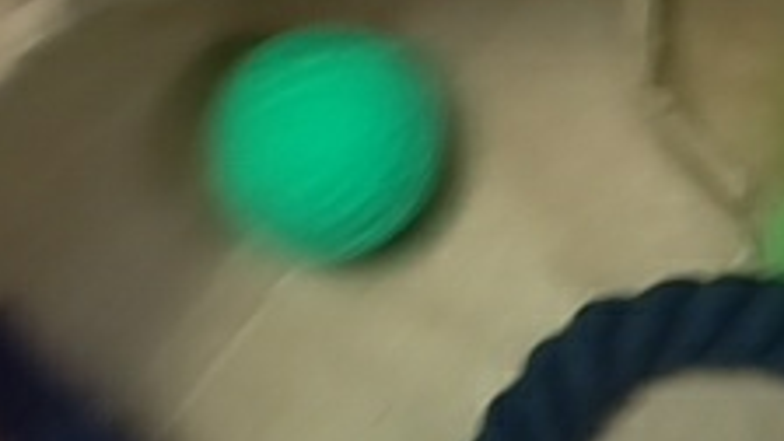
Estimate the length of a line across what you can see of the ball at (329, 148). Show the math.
Actual size ≈ 4.0 cm
Opposite edges: (329, 29), (329, 264)
Size in pixels = 264 − 29 = 235 px
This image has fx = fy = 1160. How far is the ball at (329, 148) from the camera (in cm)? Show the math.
Depth = focal length × actual size ÷ size in pixels = 1160 × 4.0 ÷ 235 = 19.7 cm
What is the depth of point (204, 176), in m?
0.21
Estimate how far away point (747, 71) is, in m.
0.21
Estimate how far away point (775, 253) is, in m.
0.19
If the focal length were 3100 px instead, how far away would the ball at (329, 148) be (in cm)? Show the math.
Depth = focal length × actual size ÷ size in pixels = 3100 × 4.0 ÷ 235 = 52.8 cm
